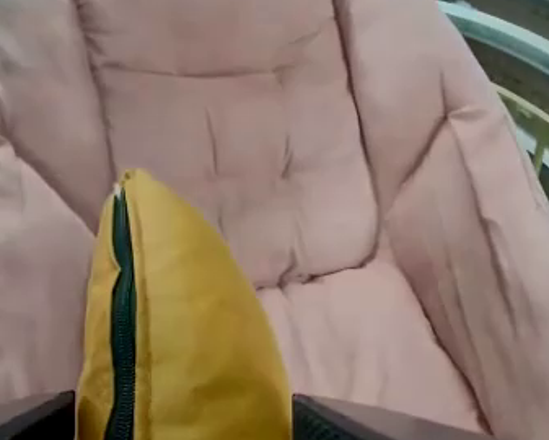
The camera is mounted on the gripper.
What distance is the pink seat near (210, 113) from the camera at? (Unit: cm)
~30.7 cm

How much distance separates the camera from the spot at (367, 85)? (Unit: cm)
~35.8 cm

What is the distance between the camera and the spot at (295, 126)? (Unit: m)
~0.352 m

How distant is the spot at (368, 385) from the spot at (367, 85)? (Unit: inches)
~14.9 in

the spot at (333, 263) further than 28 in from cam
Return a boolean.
false

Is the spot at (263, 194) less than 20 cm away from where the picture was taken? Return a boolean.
false

